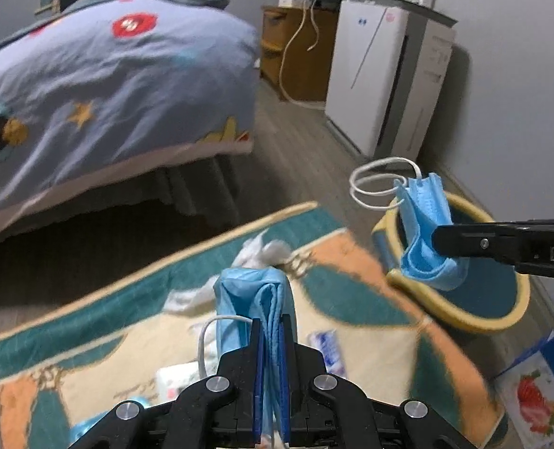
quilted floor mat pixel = (x=367, y=282)
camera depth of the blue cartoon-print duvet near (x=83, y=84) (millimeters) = 339
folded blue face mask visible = yes
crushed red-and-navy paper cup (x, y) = not in view
